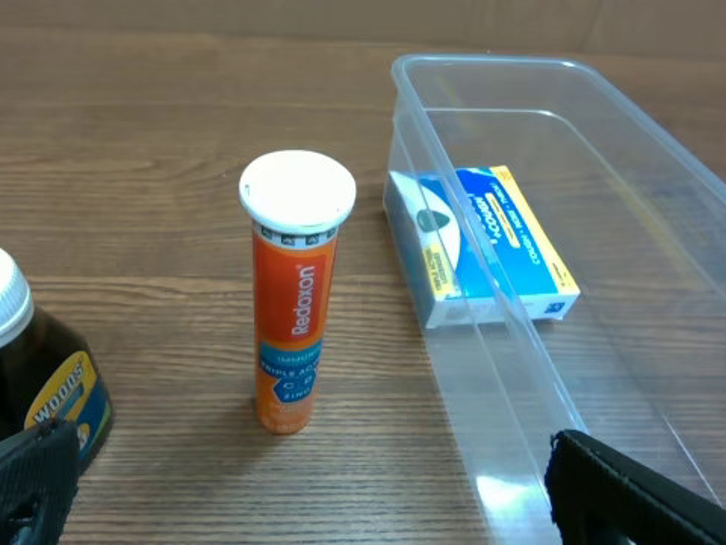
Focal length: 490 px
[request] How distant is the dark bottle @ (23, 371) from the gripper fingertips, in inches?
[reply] Something like 4.4 inches.
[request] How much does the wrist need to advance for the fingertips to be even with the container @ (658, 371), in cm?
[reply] Roughly 14.9 centimeters ahead of the tips.
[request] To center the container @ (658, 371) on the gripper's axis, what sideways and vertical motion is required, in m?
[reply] The in-plane displacement from the gripper axis to the container @ (658, 371) amounts to 0.194 meters right and 0.095 meters down.
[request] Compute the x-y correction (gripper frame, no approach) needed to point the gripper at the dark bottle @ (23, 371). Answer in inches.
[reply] The gripper should go 3.7 inches left and 1.0 inches down.
